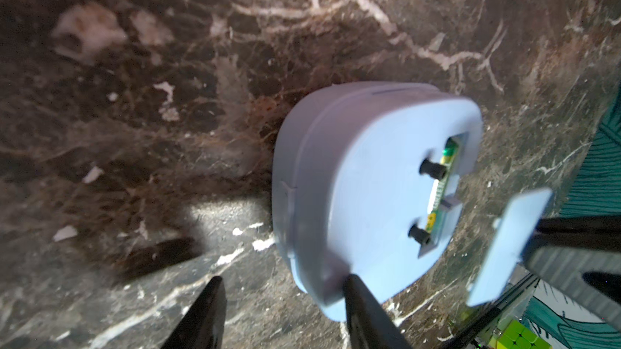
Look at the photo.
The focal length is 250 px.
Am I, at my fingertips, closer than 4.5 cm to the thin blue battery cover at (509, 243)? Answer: nope
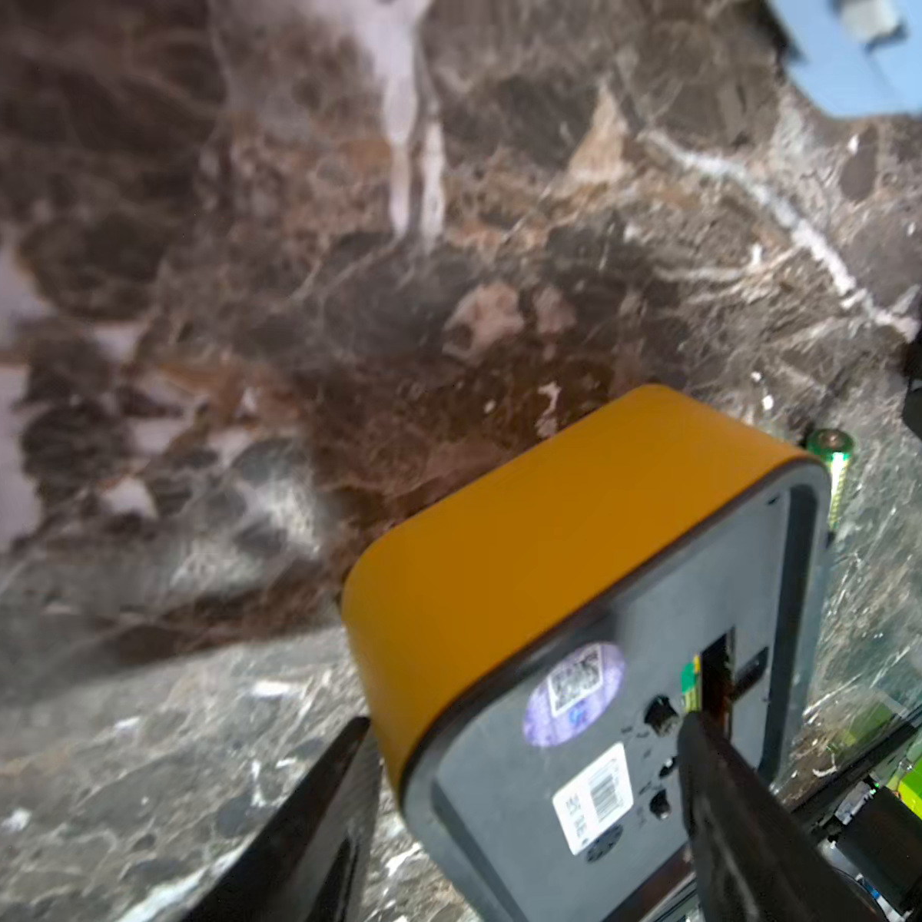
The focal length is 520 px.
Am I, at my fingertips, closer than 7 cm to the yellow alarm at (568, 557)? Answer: yep
